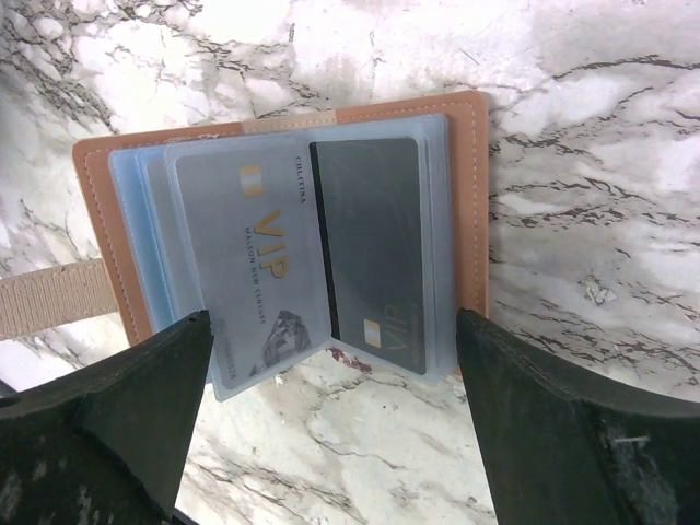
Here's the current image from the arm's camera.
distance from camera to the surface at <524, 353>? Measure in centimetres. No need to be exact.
10cm
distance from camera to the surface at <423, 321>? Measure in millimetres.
154mm
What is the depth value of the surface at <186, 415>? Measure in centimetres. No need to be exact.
12cm
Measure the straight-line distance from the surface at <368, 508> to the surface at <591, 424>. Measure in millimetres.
199mm
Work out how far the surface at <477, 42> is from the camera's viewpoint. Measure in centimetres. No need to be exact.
14cm
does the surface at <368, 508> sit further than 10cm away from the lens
Yep
